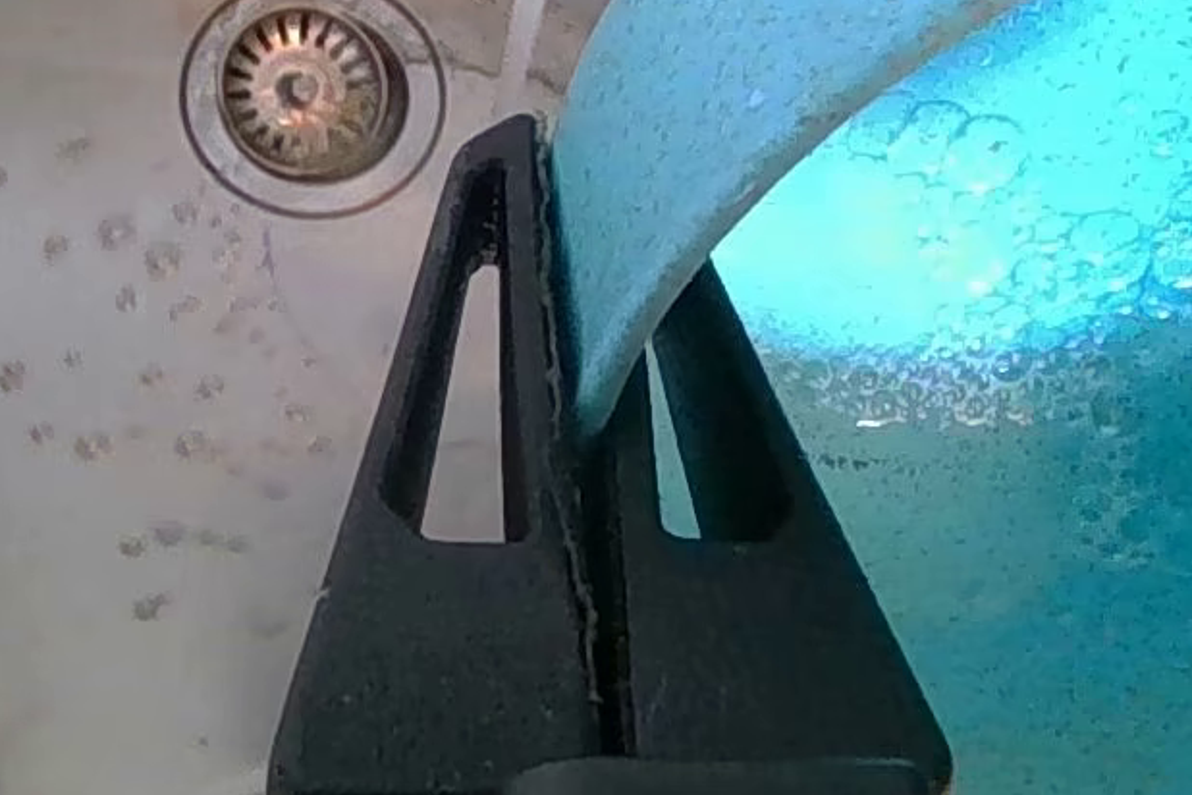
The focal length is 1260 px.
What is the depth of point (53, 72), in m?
0.547
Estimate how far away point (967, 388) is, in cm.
17.7
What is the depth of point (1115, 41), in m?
0.151
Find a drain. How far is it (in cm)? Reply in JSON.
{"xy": [309, 62], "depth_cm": 56.1}
